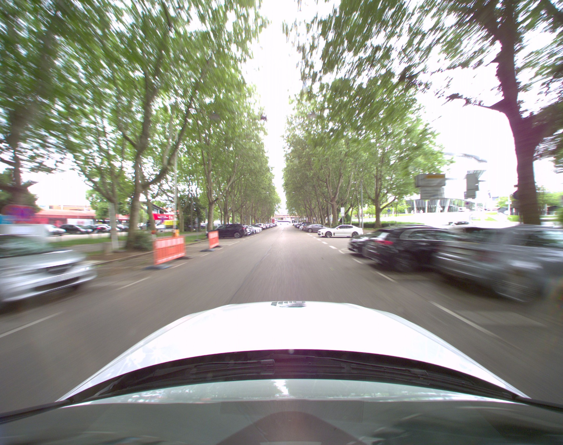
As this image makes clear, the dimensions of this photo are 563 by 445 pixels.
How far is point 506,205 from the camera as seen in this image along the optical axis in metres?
65.4

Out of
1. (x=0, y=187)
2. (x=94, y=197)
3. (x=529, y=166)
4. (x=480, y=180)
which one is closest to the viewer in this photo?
(x=529, y=166)

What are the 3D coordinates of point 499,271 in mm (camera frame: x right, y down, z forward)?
(4261, 998, 4198)

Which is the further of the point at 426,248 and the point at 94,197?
the point at 94,197

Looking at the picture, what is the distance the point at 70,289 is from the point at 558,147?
27742 millimetres

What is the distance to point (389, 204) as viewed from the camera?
34406 mm

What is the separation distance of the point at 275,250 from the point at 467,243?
8.45m

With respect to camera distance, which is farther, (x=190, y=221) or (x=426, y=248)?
(x=190, y=221)

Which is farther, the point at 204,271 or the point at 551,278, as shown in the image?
the point at 204,271

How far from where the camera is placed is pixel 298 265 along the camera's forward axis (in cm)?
737

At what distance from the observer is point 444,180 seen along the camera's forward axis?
11.8 metres

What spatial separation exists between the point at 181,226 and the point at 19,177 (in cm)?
2100

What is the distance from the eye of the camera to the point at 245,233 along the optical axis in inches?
937

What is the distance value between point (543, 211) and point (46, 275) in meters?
13.4

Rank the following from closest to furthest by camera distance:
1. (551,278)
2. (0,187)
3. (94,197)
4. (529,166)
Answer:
(551,278) → (529,166) → (0,187) → (94,197)

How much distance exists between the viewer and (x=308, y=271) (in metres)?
6.55

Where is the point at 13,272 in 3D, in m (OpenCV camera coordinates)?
(-5.37, 0.99, 4.17)

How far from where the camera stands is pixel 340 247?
12761 mm

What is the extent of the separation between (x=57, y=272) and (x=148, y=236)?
10.5 meters

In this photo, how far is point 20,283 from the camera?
409 centimetres

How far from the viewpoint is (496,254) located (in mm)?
4232

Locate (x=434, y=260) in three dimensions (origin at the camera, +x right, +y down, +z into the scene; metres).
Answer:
(3.93, 1.01, 5.55)

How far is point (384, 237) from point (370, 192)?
4074 cm
